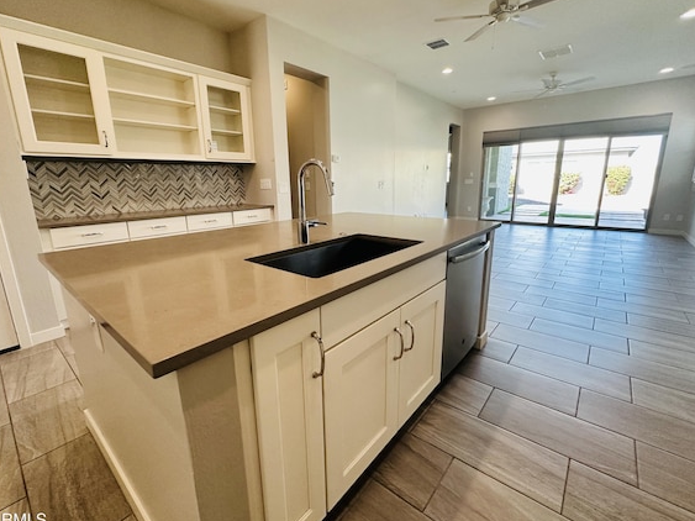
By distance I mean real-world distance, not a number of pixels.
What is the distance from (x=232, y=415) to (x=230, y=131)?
3499mm

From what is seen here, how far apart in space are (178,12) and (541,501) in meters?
4.57

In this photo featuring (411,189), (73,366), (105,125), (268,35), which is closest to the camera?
(73,366)

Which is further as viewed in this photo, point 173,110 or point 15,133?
point 173,110

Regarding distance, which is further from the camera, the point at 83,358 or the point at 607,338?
the point at 607,338

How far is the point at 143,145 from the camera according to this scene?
10.1 feet

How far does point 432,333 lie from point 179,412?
1213 millimetres

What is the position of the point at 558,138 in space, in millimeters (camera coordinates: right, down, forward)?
(4827, -2797, 7164)

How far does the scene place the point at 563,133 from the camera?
23.3ft

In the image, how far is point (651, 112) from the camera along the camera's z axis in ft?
20.2

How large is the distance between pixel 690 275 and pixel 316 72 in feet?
17.0

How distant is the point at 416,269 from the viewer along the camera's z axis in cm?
134

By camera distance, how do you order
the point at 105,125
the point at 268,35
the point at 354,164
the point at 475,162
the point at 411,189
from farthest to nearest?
the point at 475,162 > the point at 411,189 > the point at 354,164 > the point at 268,35 > the point at 105,125

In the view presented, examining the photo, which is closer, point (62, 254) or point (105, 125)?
point (62, 254)

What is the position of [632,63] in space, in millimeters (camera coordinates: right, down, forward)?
(4506, -3122, 4931)

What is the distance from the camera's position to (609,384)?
1.94m

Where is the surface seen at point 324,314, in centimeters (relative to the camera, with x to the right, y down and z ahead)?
(-7, 15, 91)

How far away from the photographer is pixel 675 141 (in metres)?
6.08

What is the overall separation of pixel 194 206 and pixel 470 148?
23.7ft

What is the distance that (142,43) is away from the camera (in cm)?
288

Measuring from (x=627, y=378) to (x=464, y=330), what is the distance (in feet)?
3.43

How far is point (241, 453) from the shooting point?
781 millimetres

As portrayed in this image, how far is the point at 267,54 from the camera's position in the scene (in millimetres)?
3217
